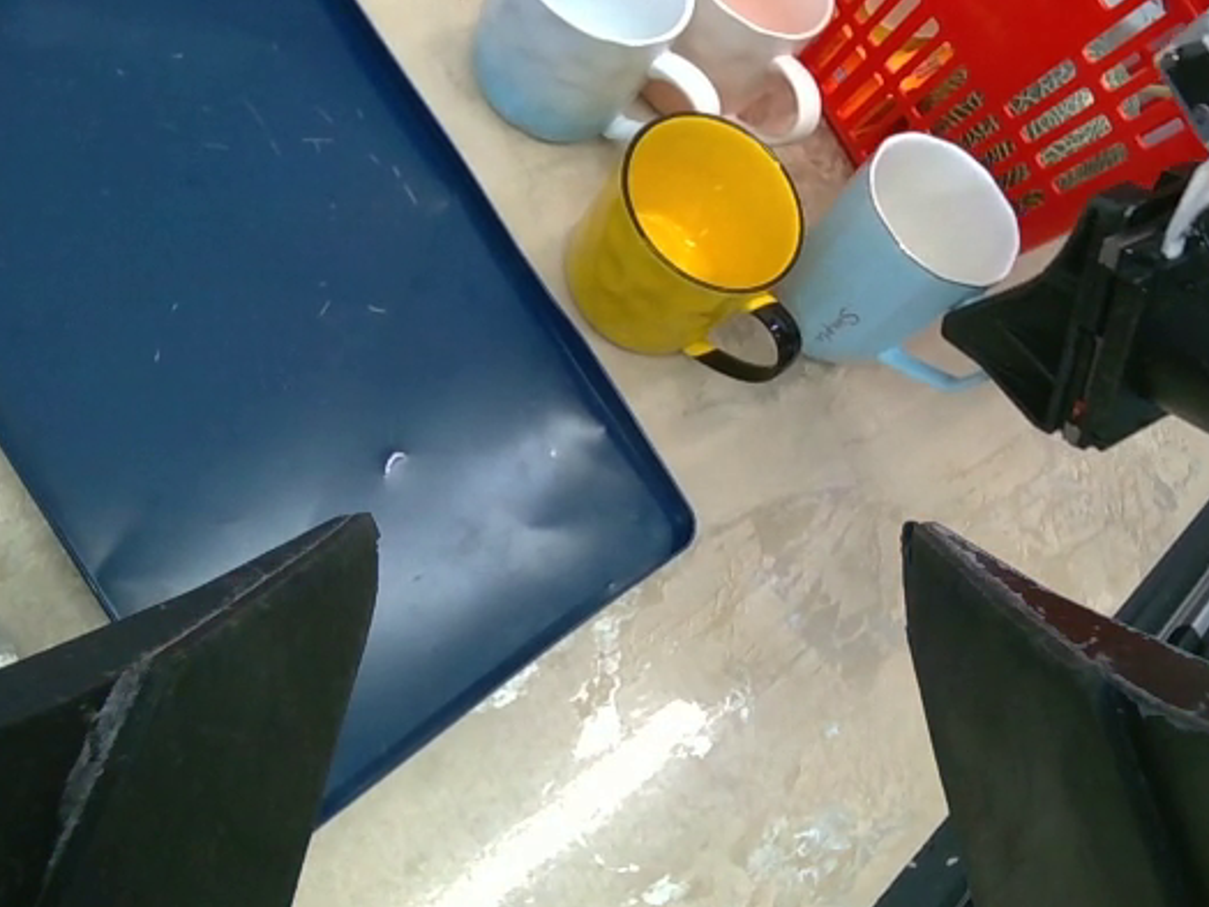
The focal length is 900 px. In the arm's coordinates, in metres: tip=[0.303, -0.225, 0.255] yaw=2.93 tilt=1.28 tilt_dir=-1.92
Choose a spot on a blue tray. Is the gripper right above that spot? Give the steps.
Blue tray: pixel (238, 308)
Spot straight below the gripper: (406, 677)
Error right in the image ≈ -0.085 m
Error up in the image ≈ 0.141 m
Image right, in the arm's axes = (cos(yaw), sin(yaw)) = (cos(2.93), sin(2.93)) = (-0.978, 0.210)
Image up, in the arm's axes = (-sin(yaw), cos(yaw)) = (-0.210, -0.978)
Move = error right × image right + error up × image up = -0.085 × (-0.978, 0.210) + 0.141 × (-0.210, -0.978) = (0.054, -0.156) m
New position = tip + move = (0.303, -0.225) + (0.054, -0.156) = (0.357, -0.381) m
Distance to move = √(0.054² + (-0.156)²) = 0.165 m
Lined up (within 0.02 m)? 0.165 ≥ 0.02, so no
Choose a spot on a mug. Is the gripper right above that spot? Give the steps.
Mug: pixel (688, 234)
Spot straight below the gripper: (406, 677)
Error right in the image ≈ 0.112 m
Error up in the image ≈ 0.218 m
Image right, in the arm's axes = (cos(yaw), sin(yaw)) = (cos(2.93), sin(2.93)) = (-0.978, 0.210)
Image up, in the arm's axes = (-sin(yaw), cos(yaw)) = (-0.210, -0.978)
Move = error right × image right + error up × image up = 0.112 × (-0.978, 0.210) + 0.218 × (-0.210, -0.978) = (-0.155, -0.190) m
New position = tip + move = (0.303, -0.225) + (-0.155, -0.190) = (0.148, -0.415) m
Distance to move = √((-0.155)² + (-0.190)²) = 0.245 m
Lined up (within 0.02 m)? 0.245 ≥ 0.02, so no
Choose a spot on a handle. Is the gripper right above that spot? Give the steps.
Handle: pixel (767, 308)
Spot straight below the gripper: (406, 677)
Error right in the image ≈ 0.123 m
Error up in the image ≈ 0.151 m
Image right, in the arm's axes = (cos(yaw), sin(yaw)) = (cos(2.93), sin(2.93)) = (-0.978, 0.210)
Image up, in the arm's axes = (-sin(yaw), cos(yaw)) = (-0.210, -0.978)
Move = error right × image right + error up × image up = 0.123 × (-0.978, 0.210) + 0.151 × (-0.210, -0.978) = (-0.152, -0.122) m
New position = tip + move = (0.303, -0.225) + (-0.152, -0.122) = (0.151, -0.347) m
Distance to move = √((-0.152)² + (-0.122)²) = 0.195 m
Lined up (within 0.02 m)? 0.195 ≥ 0.02, so no
